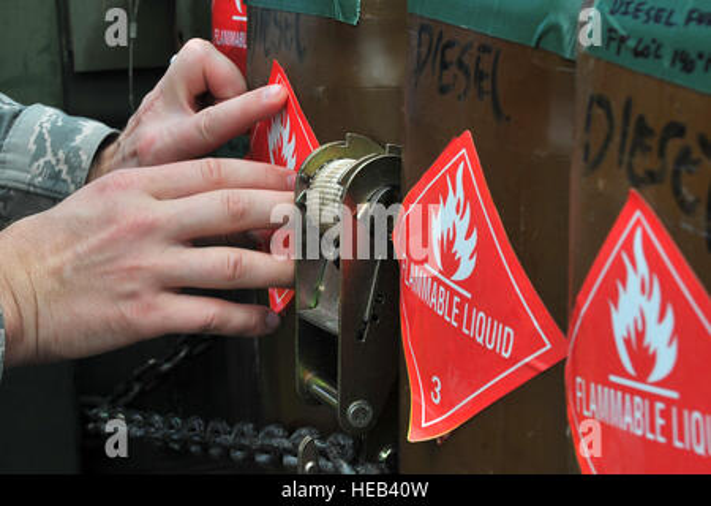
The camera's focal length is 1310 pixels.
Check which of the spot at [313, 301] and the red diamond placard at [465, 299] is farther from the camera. The spot at [313, 301]
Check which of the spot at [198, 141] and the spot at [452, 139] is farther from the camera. The spot at [198, 141]
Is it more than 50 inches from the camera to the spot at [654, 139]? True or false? False
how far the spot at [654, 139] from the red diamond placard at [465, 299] Approx. 5.8 inches
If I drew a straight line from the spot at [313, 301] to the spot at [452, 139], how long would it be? Approx. 6.8 inches
